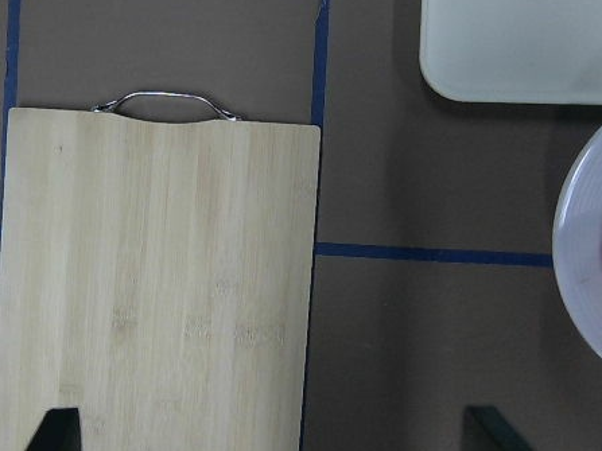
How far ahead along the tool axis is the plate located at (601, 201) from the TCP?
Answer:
30 centimetres
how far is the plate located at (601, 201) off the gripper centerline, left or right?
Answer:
right by 26 centimetres
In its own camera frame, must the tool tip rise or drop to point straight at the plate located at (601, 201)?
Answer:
up
